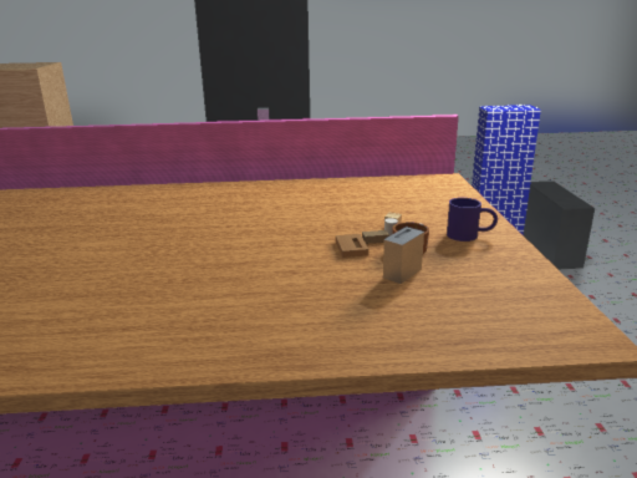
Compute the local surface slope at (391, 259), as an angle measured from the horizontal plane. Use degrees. 90
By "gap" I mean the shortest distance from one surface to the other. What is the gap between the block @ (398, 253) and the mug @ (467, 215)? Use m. 0.165
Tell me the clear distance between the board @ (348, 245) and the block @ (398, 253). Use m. 0.077
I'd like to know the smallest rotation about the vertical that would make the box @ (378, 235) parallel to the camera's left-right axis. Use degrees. 9
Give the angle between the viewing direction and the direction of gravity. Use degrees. 67
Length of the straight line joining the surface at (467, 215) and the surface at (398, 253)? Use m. 0.246
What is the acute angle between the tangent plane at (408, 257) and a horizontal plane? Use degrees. 90
